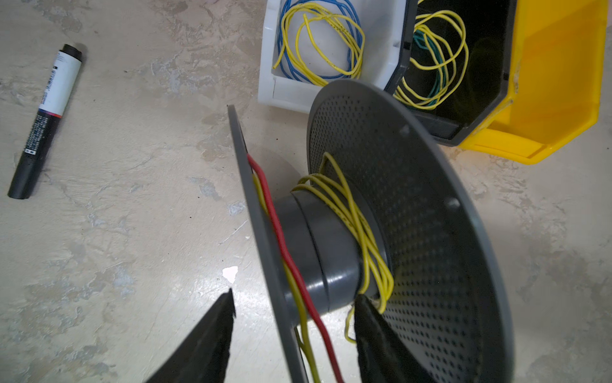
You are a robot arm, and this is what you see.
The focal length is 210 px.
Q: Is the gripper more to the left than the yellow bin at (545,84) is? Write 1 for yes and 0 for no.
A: 1
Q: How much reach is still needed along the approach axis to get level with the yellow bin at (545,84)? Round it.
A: 9 inches.
